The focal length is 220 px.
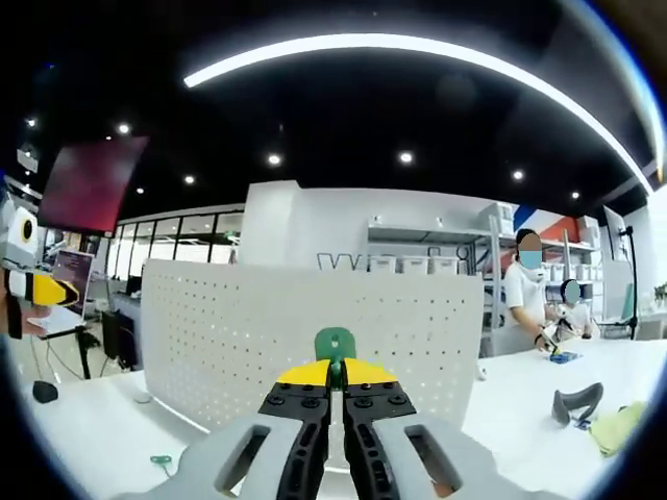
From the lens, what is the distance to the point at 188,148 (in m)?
2.482

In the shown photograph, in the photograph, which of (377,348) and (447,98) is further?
(447,98)

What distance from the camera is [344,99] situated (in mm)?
1855

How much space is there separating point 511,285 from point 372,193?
7.302 feet

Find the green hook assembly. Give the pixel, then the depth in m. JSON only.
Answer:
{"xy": [335, 344], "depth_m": 0.129}

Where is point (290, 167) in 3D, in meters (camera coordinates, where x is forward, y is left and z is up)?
(3.010, 0.686, 1.340)

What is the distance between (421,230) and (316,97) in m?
1.821

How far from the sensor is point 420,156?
98.35 inches

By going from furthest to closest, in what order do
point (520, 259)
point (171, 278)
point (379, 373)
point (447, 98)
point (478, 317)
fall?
point (447, 98) → point (520, 259) → point (171, 278) → point (478, 317) → point (379, 373)

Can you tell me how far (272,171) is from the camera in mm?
3119

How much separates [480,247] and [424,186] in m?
1.162

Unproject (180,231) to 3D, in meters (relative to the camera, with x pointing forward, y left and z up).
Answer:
(3.838, 3.334, 0.561)

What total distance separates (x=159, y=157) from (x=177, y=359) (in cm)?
392.5

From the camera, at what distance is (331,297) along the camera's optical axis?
317 mm

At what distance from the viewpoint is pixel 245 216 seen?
110.67 inches

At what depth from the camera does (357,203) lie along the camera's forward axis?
2921mm

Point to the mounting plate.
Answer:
(313, 333)

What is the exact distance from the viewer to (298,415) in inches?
2.24

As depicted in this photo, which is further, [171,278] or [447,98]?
[447,98]
